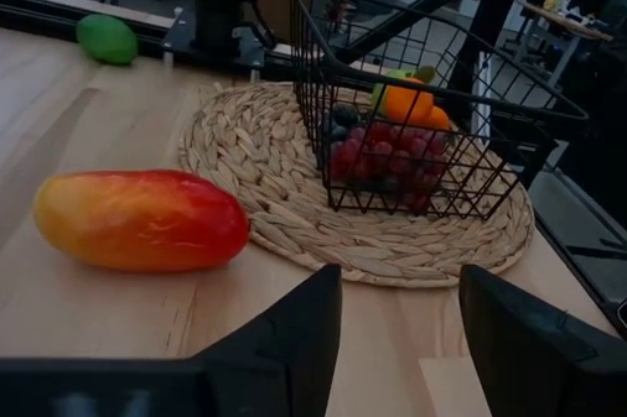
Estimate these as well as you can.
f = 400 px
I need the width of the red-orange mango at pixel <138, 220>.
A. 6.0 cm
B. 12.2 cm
A

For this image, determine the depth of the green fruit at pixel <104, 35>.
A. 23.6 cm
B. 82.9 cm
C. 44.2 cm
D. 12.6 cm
C

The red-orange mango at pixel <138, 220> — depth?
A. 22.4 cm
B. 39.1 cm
A

